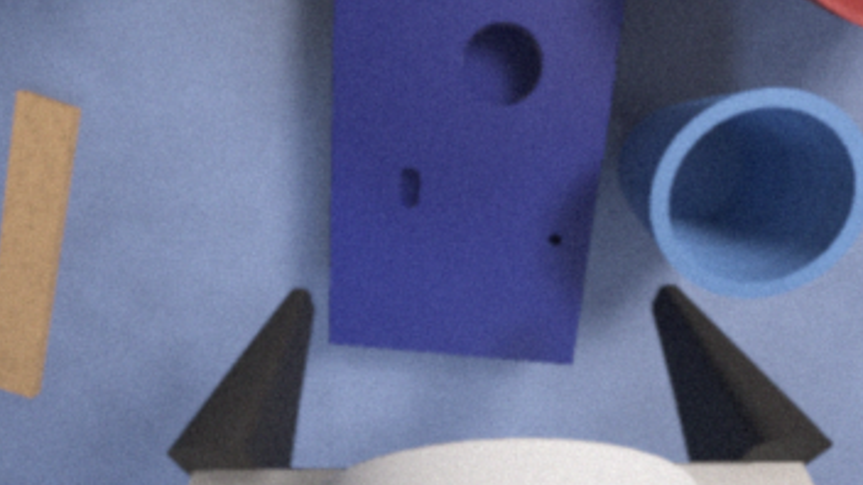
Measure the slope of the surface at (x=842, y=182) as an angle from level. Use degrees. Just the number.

84

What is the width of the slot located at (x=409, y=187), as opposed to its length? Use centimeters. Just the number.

0.8

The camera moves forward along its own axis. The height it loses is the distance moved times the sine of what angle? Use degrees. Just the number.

71

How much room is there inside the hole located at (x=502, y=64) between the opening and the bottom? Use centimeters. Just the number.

1.4

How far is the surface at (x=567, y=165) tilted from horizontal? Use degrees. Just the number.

0

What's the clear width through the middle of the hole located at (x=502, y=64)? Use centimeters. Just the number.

2.7

